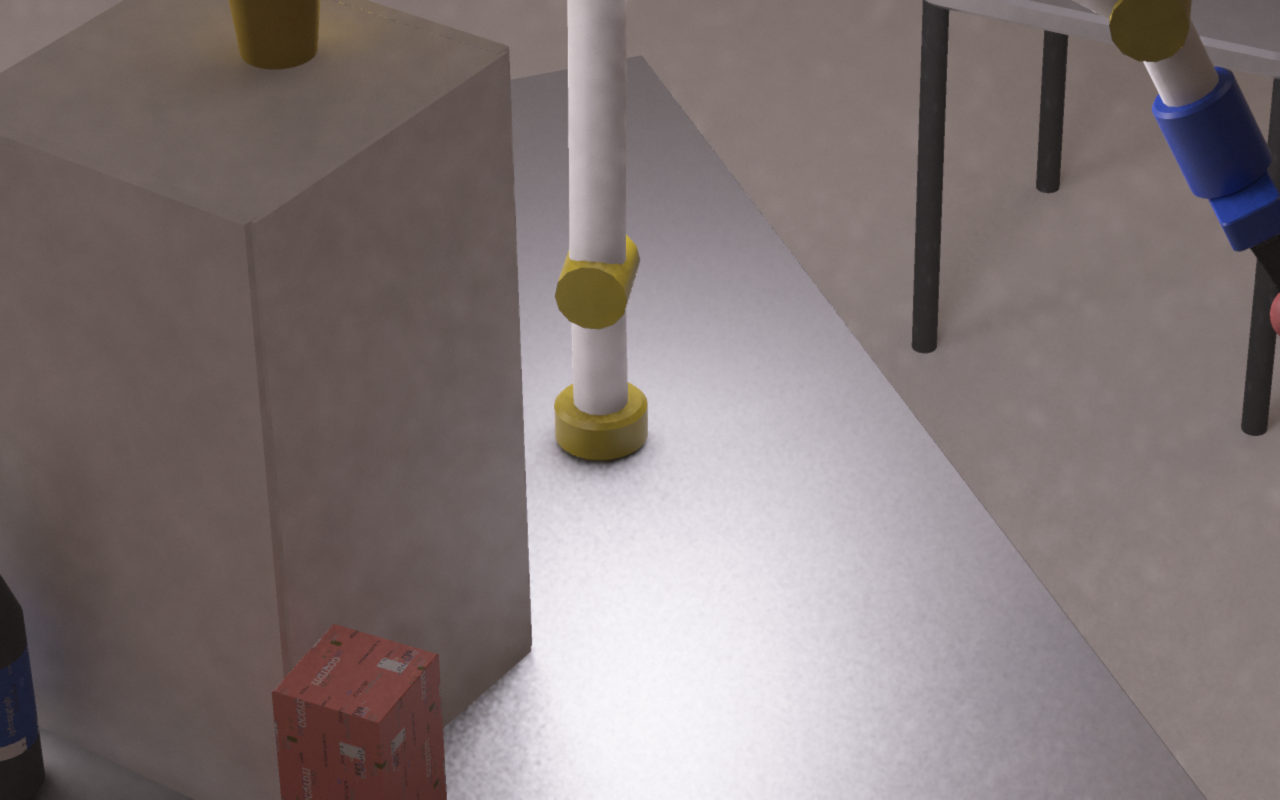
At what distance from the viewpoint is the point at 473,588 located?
251.1cm

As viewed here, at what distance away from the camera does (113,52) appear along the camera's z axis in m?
2.343

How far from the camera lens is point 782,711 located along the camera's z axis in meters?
2.546

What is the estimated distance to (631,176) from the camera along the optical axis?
3.156 m

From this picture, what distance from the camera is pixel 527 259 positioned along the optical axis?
304.6 cm

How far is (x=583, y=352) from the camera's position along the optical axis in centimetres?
276.4

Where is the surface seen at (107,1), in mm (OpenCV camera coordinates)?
(-692, -518, 4755)

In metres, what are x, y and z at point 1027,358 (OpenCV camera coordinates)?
(0.426, -0.046, 4.025)

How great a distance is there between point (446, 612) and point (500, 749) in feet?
0.345

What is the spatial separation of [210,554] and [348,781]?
181mm

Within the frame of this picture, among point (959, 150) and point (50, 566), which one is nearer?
point (50, 566)

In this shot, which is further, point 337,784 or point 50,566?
point 50,566

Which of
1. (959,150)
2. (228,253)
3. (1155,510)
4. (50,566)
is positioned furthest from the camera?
(959,150)

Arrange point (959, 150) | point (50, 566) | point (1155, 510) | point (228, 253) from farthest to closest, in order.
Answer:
point (959, 150) > point (1155, 510) > point (50, 566) > point (228, 253)

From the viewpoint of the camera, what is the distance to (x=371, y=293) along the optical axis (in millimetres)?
2292

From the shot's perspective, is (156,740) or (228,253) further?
(156,740)

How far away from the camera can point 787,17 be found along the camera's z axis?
15.391 ft

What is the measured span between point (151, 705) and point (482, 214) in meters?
0.404

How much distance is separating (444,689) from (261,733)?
0.170 m

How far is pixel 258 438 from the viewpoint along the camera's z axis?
225.0cm

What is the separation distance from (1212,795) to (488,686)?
106.7 cm

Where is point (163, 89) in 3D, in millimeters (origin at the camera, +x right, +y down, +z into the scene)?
(-300, -195, 2302)

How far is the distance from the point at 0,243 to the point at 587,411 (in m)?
0.615
